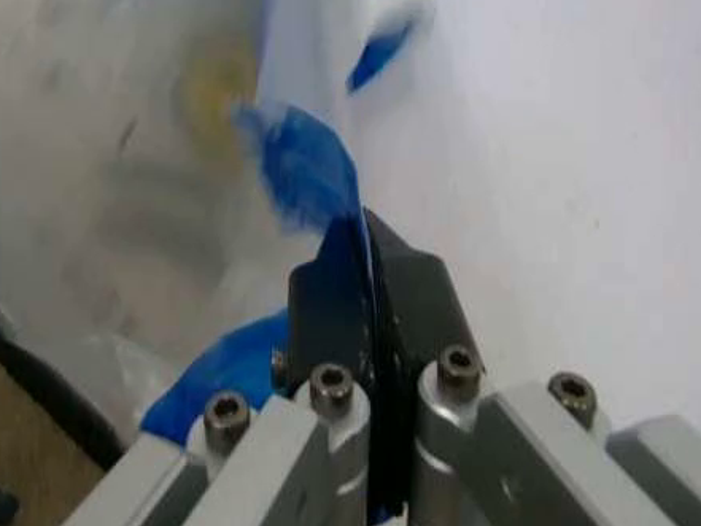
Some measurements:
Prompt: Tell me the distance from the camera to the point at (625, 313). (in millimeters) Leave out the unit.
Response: 372

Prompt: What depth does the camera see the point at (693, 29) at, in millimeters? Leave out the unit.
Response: 311

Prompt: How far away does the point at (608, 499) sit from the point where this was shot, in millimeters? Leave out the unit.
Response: 66

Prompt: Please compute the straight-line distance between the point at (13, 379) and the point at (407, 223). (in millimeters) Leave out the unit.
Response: 494

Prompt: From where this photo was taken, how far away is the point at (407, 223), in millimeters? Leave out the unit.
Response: 393

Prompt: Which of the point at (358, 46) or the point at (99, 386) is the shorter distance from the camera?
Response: point at (358, 46)

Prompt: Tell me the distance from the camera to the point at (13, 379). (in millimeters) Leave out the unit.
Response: 576

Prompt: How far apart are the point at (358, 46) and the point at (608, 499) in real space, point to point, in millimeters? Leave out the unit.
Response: 324

